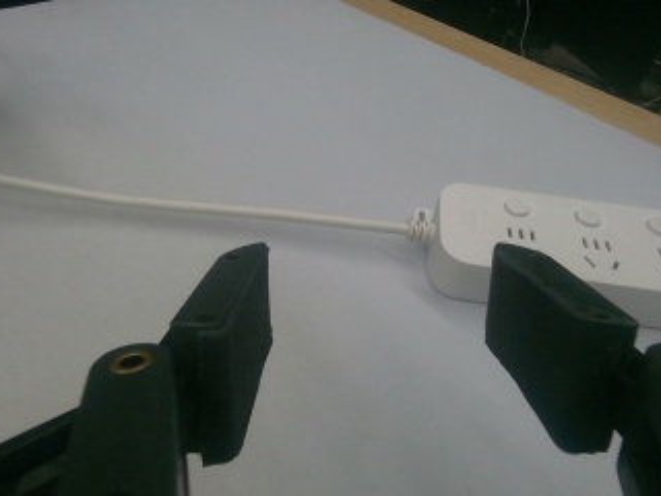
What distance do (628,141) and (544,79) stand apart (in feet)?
0.465

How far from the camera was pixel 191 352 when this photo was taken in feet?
0.228

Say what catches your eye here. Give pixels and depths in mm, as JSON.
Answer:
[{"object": "strip", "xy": [616, 253], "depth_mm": 244}]

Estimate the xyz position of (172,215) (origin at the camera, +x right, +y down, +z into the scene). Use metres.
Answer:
(-0.101, -0.020, 0.287)

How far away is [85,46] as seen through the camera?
0.440m

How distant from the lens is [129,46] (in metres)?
0.446

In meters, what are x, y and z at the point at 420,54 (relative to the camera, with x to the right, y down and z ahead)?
(0.095, -0.203, 0.471)

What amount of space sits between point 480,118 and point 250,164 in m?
0.205

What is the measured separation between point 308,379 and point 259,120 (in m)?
0.231

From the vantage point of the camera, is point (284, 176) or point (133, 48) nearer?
point (284, 176)

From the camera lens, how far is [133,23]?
19.06 inches

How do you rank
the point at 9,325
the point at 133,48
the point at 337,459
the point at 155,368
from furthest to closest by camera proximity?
the point at 133,48 → the point at 9,325 → the point at 337,459 → the point at 155,368

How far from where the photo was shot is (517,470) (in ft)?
0.638

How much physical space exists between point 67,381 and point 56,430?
172 millimetres

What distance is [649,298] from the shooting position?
23.1cm

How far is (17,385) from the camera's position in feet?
0.674

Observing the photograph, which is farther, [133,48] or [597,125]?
[133,48]

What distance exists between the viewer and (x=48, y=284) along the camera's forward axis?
9.63 inches
